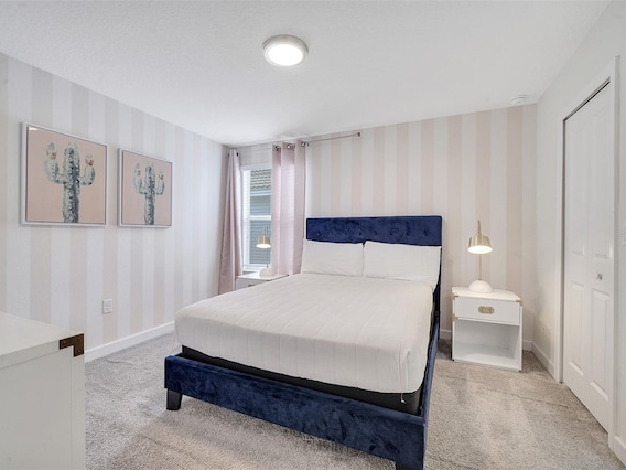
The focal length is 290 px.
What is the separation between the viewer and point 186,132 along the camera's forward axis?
356cm

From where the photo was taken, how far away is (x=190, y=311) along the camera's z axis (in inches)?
70.1

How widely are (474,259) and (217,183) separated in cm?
337

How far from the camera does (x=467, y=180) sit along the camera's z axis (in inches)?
122

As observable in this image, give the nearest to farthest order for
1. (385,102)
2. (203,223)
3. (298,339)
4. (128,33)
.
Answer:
(298,339), (128,33), (385,102), (203,223)

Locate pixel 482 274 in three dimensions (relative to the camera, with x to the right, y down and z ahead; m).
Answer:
(1.74, 0.40, 3.03)

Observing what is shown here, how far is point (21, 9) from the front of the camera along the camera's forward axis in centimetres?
162

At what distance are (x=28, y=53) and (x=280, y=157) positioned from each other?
247cm

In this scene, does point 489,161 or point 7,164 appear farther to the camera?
point 489,161

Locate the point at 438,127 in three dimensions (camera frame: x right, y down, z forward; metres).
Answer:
(1.36, -1.18, 3.20)

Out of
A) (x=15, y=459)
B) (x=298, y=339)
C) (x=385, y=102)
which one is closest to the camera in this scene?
(x=15, y=459)

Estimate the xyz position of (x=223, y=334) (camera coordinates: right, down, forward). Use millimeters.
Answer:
(-511, 565, 1626)

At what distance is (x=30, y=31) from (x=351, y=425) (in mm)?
2960

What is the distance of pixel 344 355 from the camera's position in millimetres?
1347

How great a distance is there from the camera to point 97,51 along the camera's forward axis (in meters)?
1.98

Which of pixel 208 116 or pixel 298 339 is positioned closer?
pixel 298 339

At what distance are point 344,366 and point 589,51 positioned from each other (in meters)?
2.45

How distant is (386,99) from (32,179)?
9.90 feet

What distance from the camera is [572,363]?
210 cm

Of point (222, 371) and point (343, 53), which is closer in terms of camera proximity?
point (222, 371)

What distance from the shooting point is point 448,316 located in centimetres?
316

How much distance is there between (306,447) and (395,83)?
266cm

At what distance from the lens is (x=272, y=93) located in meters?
2.62
